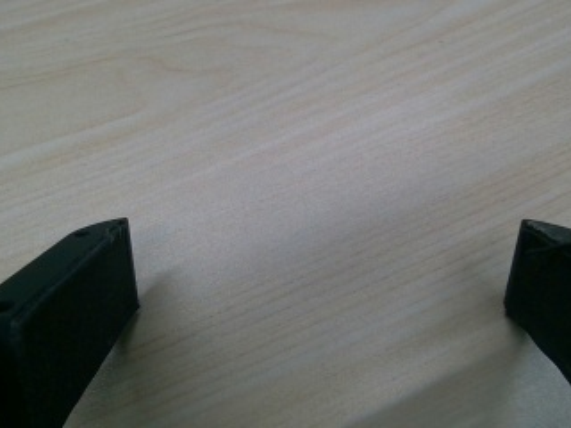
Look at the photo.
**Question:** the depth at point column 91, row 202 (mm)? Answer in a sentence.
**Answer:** Point column 91, row 202 sits 114 millimetres from the camera.

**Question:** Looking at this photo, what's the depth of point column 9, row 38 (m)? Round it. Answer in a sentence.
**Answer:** From where the picture was taken, point column 9, row 38 is about 0.14 metres away.

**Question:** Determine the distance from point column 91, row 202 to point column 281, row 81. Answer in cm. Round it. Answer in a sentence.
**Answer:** Point column 91, row 202 and point column 281, row 81 are 7 centimetres apart.

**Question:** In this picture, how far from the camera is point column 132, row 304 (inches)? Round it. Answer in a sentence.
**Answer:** Looking through the camera, point column 132, row 304 is about 4 inches away.

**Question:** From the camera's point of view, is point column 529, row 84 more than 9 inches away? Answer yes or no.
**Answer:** No

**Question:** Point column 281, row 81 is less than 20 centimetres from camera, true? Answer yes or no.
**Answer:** Yes

